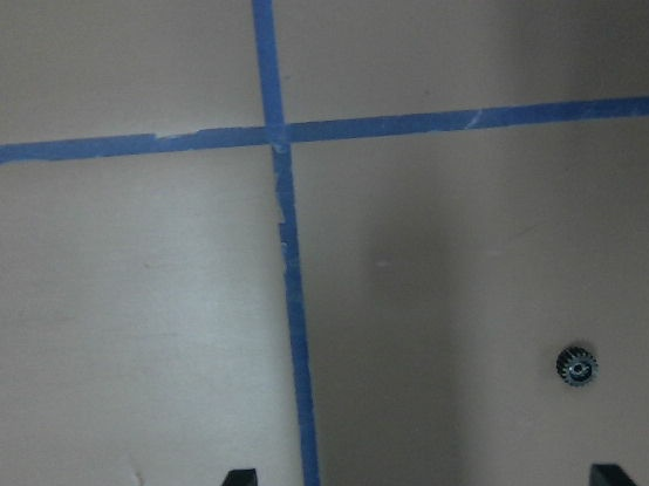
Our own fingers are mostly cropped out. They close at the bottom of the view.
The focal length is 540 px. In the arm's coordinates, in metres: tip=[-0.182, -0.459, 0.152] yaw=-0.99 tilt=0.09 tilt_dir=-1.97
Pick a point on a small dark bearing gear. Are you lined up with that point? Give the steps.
Small dark bearing gear: pixel (576, 363)
Where the gripper would land: (387, 331)
Error right in the image ≈ 0.110 m
Error up in the image ≈ -0.021 m
Image right, in the arm's axes = (cos(yaw), sin(yaw)) = (cos(-0.99), sin(-0.99)) = (0.549, -0.836)
Image up, in the arm's axes = (-sin(yaw), cos(yaw)) = (0.836, 0.549)
Move = error right * image right + error up * image up = 0.110 * (0.549, -0.836) + (-0.021) * (0.836, 0.549) = (0.043, -0.103) m
New position = tip + move = (-0.182, -0.459) + (0.043, -0.103) = (-0.139, -0.562) m
Length of the move = sqrt(0.043^2 + (-0.103)^2) = 0.112 m
Lined up (within 0.02 m)? 0.112 >= 0.02, so no
